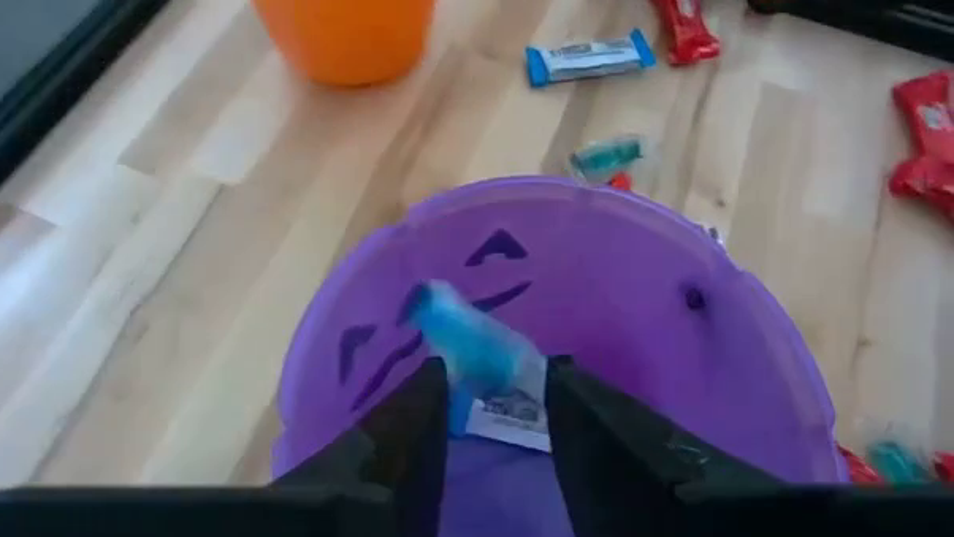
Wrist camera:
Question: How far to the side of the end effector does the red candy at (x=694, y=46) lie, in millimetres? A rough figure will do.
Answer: right: 174

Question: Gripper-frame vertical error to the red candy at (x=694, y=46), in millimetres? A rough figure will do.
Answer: up: 97

